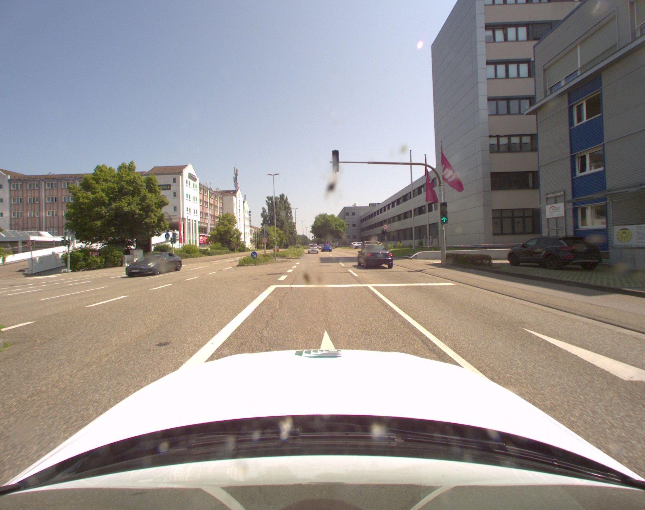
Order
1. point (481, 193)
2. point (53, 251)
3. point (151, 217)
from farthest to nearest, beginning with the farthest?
1. point (53, 251)
2. point (151, 217)
3. point (481, 193)

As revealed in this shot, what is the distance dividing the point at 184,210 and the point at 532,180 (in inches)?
2244

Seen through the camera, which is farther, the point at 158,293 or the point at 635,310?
the point at 158,293

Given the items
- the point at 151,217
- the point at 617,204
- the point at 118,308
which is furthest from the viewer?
the point at 151,217

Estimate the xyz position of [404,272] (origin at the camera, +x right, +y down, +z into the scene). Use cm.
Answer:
(417, 85, 1472)

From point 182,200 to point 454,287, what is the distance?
59.1 m

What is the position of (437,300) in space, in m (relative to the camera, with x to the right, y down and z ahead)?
(2.94, 1.16, 7.48)

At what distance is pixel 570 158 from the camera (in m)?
16.6

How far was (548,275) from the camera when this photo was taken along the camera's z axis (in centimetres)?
1098

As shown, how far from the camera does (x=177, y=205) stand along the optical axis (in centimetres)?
5601

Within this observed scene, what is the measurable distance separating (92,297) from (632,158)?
23.4m

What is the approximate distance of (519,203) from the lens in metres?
25.3

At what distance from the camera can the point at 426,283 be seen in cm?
1078

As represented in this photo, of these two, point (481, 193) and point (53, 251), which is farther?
point (53, 251)

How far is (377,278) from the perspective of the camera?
12.3m

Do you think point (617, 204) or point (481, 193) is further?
point (481, 193)

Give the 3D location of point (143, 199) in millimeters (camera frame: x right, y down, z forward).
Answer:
(-17891, -5422, 27664)

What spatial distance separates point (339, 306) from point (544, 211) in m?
18.6

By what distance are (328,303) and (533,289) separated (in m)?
6.04

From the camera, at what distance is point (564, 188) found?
17206 millimetres

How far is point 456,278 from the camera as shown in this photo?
11551 millimetres

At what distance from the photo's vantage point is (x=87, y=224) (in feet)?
83.4

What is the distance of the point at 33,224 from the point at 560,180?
83819 mm
